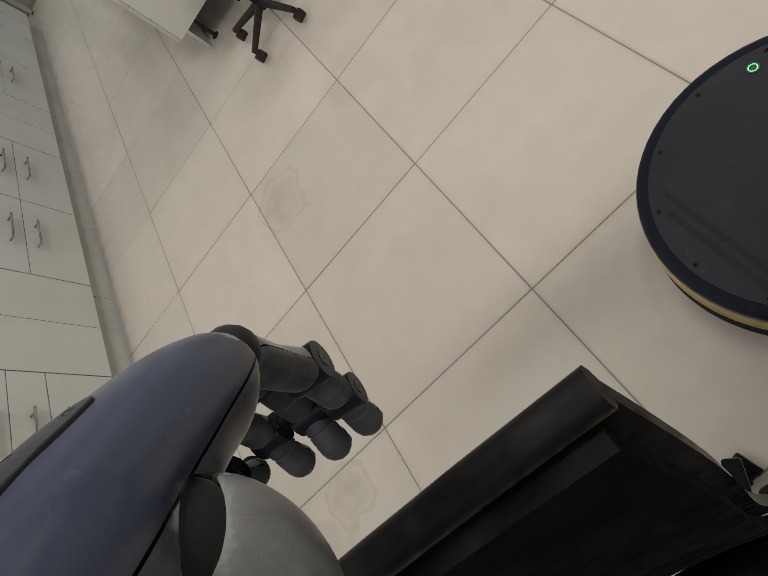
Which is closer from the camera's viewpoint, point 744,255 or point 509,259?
point 744,255

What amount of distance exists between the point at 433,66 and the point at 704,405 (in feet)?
4.233

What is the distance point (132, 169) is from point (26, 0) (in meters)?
3.699

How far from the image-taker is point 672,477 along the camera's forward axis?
0.238 m

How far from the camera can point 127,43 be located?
3.374 metres

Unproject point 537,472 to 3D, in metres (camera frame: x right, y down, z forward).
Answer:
(0.067, 0.080, 0.219)

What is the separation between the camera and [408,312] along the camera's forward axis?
1.549 m

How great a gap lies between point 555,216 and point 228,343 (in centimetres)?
131.6

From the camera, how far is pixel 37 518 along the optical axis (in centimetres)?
7.0

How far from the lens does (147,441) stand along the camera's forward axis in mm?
88

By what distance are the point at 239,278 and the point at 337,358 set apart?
2.200ft

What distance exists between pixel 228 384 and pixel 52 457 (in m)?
0.037

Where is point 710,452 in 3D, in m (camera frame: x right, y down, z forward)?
(0.670, 0.338, 1.028)

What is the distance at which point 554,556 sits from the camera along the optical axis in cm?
27.0

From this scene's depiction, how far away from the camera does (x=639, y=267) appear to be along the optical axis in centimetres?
118.0

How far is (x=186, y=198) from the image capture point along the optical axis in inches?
98.07

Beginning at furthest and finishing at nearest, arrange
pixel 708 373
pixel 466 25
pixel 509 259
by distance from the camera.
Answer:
1. pixel 466 25
2. pixel 509 259
3. pixel 708 373

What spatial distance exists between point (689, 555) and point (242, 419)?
1.360 ft

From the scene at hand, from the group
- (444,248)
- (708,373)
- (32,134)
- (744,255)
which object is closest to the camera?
(744,255)

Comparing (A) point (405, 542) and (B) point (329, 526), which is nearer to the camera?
(A) point (405, 542)

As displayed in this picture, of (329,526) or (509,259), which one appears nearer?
(509,259)

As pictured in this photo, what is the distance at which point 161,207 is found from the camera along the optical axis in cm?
262.5

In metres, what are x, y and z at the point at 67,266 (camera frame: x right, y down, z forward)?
(-1.626, -0.110, 2.574)
